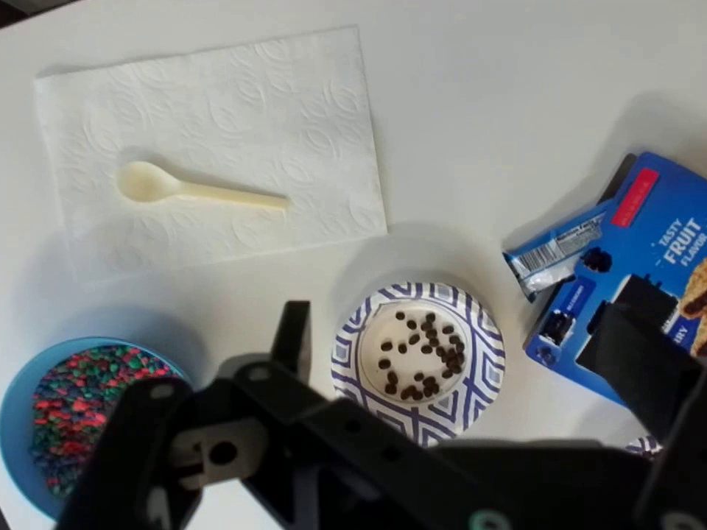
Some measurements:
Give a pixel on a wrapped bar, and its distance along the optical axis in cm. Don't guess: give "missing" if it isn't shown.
(559,251), 46.2 cm
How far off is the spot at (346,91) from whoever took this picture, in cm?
46.8
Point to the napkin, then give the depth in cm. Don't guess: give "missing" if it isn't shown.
(200,111), 47.1 cm
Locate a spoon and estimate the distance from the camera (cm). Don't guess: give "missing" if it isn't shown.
(209,193), 47.6 cm
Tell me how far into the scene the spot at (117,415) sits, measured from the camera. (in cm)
10.1
